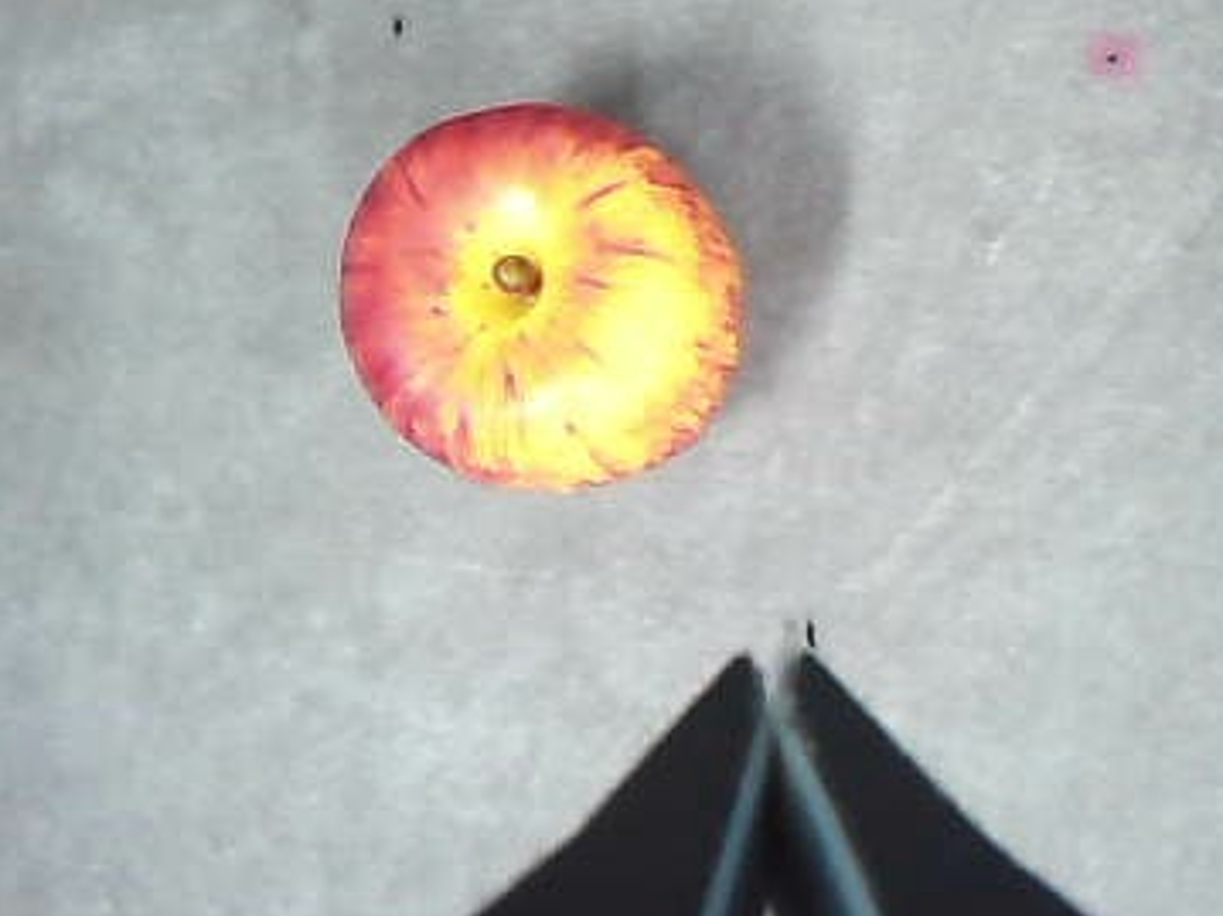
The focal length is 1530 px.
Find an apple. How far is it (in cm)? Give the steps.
Pixel: (543, 297)
Endpoints: (342, 297), (744, 297)
Size in the image = 744 - 342 = 402 px
Actual size ≈ 7.5 cm
Depth = focal length · actual size / size in the image = 1530 · 7.5 / 402 = 28.5 cm
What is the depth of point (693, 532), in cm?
33.7
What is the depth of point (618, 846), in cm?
9.4
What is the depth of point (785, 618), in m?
0.332
